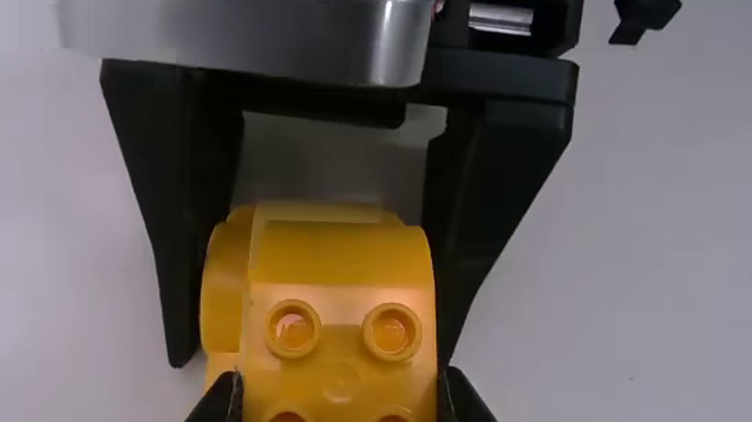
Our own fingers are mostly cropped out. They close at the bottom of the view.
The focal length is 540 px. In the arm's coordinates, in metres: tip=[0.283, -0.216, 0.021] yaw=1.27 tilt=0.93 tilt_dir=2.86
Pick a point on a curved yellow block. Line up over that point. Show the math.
Curved yellow block: pixel (339, 349)
Where the gripper would land: (323, 404)
Error right in the image: about 0.003 m
Error up in the image: about 0.007 m
Image right, in the arm's axes = (cos(yaw), sin(yaw)) = (cos(1.27), sin(1.27)) = (0.296, 0.955)
Image up, in the arm's axes = (-sin(yaw), cos(yaw)) = (-0.955, 0.296)
Move = error right * image right + error up * image up = 0.003 * (0.296, 0.955) + 0.007 * (-0.955, 0.296) = (-0.006, 0.005) m
Target = tip + move = (0.283, -0.216) + (-0.006, 0.005) = (0.277, -0.211) m
Length of the move = sqrt((-0.006)^2 + 0.005^2) = 0.008 m
Lined up before the move (within 0.02 m)? 0.008 < 0.02, so yes
